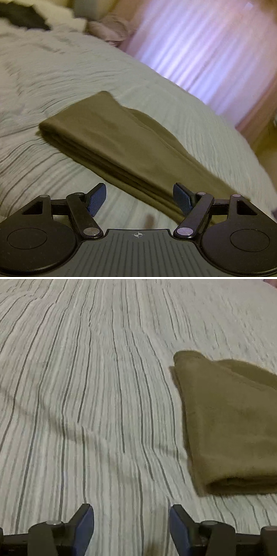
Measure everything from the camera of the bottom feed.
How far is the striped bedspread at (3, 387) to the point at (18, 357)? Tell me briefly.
Estimated: 5.0 centimetres.
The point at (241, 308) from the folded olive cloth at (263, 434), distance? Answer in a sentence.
They're about 64.5 centimetres apart.
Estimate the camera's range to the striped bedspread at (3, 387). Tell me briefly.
Around 24.2 centimetres.
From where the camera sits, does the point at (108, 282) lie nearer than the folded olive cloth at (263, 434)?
No.
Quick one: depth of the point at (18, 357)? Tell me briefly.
Around 27.6 centimetres.
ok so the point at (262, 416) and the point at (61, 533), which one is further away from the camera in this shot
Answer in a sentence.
The point at (262, 416) is deeper.
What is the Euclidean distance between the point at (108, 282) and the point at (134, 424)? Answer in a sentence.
That's roughly 44.6 centimetres.
